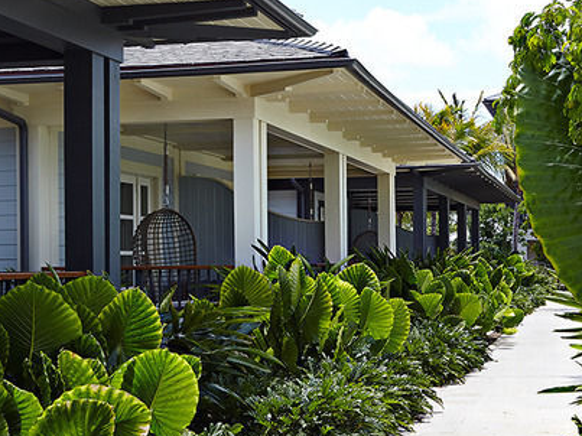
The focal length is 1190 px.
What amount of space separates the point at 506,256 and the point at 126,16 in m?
21.8

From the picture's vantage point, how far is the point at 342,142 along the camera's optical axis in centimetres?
1645

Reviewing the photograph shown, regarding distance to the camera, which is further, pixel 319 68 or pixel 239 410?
pixel 319 68

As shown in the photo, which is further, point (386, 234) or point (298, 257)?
point (386, 234)

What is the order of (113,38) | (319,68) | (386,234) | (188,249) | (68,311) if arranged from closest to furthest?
(68,311)
(113,38)
(319,68)
(188,249)
(386,234)

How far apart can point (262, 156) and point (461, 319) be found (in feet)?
10.7

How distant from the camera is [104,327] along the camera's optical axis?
576cm

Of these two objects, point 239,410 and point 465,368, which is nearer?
point 239,410

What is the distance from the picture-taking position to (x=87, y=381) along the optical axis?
4663 millimetres

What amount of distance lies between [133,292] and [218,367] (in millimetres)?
1860

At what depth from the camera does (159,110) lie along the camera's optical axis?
12648 millimetres

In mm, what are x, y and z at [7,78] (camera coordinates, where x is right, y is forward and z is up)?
(-2665, 11170, 1311)

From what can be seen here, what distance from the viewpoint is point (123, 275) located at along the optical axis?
11.9 meters

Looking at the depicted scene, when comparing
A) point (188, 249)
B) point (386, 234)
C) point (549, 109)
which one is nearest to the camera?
point (549, 109)

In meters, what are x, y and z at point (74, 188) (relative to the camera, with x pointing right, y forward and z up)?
(-1.54, 8.41, 0.21)

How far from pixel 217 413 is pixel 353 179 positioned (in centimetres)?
1994

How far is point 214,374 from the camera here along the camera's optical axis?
24.6 feet

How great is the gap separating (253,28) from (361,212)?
28818 mm

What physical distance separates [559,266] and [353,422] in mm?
3935

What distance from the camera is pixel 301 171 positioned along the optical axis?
74.2 ft

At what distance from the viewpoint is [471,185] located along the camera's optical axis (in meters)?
29.3

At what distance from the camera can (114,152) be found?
29.0 feet

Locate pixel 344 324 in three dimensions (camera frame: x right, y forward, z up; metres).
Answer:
(0.43, 9.49, -0.85)
